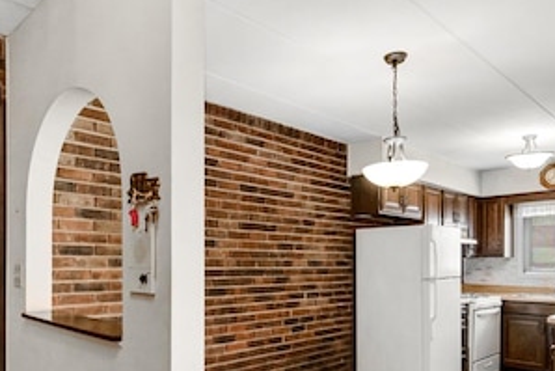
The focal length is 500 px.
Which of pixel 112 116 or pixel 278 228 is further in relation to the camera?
pixel 278 228

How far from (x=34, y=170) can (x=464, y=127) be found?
11.7ft

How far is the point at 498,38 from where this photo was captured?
284 centimetres

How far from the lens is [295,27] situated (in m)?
2.65

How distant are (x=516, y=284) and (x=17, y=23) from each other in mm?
6338

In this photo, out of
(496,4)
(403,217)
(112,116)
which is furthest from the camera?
(403,217)

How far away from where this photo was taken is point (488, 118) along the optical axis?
170 inches

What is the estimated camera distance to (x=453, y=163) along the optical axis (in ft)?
20.0

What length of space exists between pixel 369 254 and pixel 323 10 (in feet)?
9.26

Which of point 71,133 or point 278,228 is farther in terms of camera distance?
point 278,228

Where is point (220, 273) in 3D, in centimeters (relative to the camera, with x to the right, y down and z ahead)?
(-43, 66, 363)

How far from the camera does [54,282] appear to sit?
2375 millimetres

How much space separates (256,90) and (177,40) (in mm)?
2037

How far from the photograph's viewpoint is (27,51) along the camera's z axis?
240cm

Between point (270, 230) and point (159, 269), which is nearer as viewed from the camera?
point (159, 269)

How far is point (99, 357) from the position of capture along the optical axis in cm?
168

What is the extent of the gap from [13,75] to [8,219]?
0.71m

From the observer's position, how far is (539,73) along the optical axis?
11.1 feet

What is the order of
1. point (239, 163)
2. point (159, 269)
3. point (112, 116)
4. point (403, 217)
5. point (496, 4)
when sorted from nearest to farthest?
point (159, 269) → point (112, 116) → point (496, 4) → point (239, 163) → point (403, 217)

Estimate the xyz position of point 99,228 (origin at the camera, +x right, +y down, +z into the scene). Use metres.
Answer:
(-0.97, 0.24, 2.65)

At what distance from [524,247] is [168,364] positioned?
20.9ft

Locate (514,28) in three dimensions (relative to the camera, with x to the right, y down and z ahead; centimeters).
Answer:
(115, -73, 274)

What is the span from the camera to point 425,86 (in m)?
3.54
